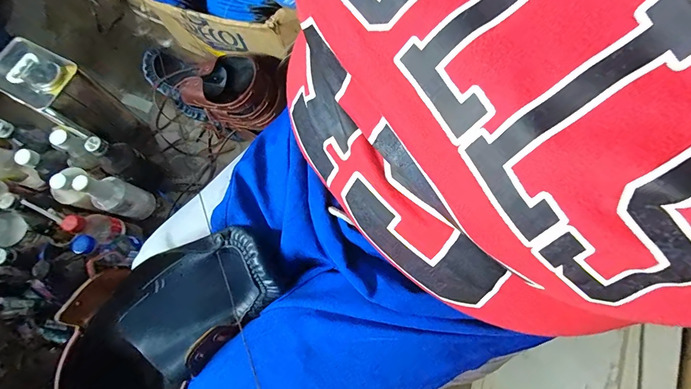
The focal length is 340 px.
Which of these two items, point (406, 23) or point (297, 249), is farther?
point (297, 249)

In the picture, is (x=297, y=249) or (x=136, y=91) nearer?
(x=297, y=249)

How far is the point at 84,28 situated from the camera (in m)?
0.915

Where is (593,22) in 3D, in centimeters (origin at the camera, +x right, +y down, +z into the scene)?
(8.4, -5.8, 11.6)

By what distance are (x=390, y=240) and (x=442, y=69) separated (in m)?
0.115

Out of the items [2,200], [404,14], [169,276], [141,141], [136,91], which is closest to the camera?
[404,14]

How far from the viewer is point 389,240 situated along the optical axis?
0.221 metres

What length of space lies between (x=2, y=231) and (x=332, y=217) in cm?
74.0

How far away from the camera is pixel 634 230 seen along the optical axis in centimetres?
11.5

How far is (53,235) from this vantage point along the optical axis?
2.120 ft

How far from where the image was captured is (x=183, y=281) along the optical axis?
1.029ft

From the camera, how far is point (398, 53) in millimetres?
147

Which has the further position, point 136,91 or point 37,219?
point 136,91

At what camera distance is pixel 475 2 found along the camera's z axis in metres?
0.132

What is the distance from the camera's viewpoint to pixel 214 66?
2.310 ft

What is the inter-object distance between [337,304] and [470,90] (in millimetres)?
224

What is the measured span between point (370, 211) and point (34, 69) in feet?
2.469

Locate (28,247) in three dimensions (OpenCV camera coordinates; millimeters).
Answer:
(-612, 101, 663)

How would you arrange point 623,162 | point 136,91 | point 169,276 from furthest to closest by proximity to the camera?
point 136,91
point 169,276
point 623,162

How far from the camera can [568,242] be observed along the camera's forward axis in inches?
4.98

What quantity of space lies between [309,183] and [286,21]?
50.5 centimetres

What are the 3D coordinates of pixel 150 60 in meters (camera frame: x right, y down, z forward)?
(-0.377, -0.258, 0.664)

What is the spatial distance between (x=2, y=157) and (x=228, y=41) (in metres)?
0.520
